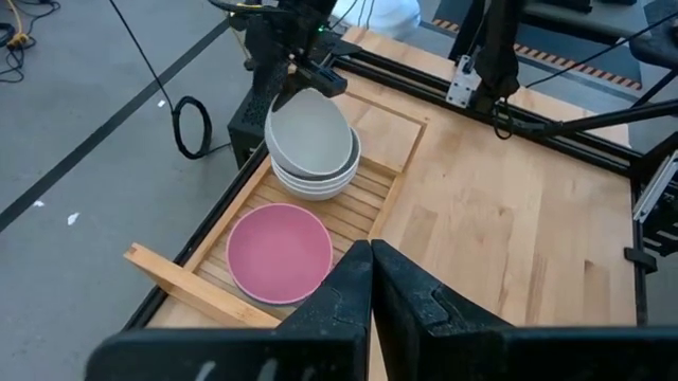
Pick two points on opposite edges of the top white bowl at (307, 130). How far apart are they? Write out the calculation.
True size ≈ 13.8 cm
Edge pixels: (273, 157), (343, 117)
Size in pixels = √((343 - 273)² + (157 - 117)²) = 81 px
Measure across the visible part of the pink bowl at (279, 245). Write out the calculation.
True size ≈ 15.0 cm
Edge pixels: (242, 289), (314, 217)
Size in pixels = √((314 - 242)² + (289 - 217)²) = 102 px
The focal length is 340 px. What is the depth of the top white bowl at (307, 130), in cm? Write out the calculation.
Depth = focal length · true size / size in pixels = 340 · 13.8 / 81 = 57.9 cm
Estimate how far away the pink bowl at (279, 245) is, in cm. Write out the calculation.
Depth = focal length · true size / size in pixels = 340 · 15.0 / 102 = 50.0 cm
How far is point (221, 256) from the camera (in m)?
0.56
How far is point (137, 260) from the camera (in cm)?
38.6
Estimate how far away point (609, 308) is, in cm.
59.7
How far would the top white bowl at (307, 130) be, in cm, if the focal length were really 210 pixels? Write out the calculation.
Depth = focal length · true size / size in pixels = 210 · 13.8 / 81 = 35.8 cm
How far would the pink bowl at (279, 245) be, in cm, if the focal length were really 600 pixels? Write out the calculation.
Depth = focal length · true size / size in pixels = 600 · 15.0 / 102 = 88.2 cm
